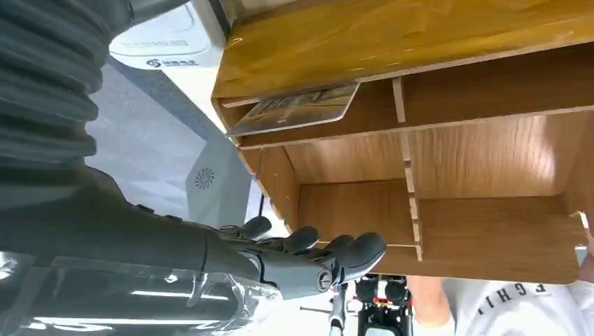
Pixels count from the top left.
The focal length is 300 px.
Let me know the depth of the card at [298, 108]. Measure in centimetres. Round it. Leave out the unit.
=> 14
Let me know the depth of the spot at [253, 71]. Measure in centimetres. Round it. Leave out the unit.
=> 17
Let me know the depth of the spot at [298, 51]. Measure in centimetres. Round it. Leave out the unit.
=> 16
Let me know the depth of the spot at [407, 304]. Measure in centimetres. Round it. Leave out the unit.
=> 186
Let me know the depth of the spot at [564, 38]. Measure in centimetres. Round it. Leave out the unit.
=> 11
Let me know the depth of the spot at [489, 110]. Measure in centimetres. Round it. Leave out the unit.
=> 14
